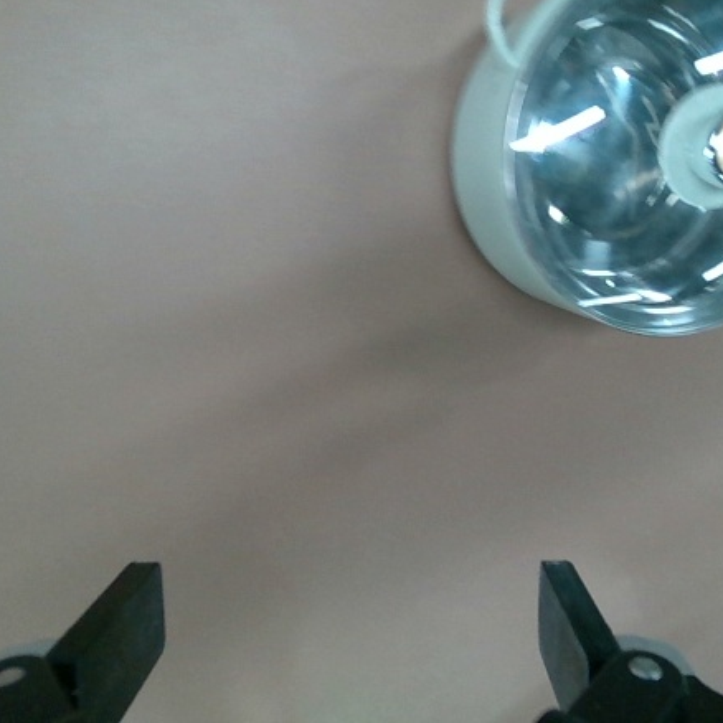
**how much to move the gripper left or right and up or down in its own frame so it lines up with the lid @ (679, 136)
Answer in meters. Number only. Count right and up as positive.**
[0.172, 0.156]

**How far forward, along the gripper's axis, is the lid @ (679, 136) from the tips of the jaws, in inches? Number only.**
8.3

